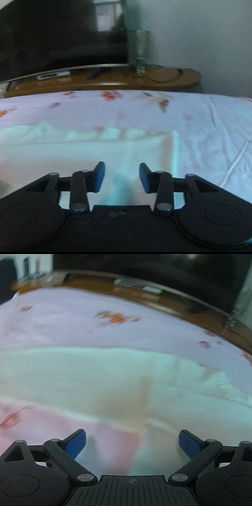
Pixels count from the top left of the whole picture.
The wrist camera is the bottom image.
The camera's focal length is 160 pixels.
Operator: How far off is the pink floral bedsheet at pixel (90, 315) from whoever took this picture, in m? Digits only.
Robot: 0.345
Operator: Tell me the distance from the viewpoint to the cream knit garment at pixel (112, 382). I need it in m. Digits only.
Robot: 0.224
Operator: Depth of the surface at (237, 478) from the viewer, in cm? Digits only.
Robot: 4.6
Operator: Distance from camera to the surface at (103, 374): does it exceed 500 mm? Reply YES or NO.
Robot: NO
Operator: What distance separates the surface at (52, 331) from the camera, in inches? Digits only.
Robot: 11.3
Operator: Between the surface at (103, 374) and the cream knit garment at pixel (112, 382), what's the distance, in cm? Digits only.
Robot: 1.9
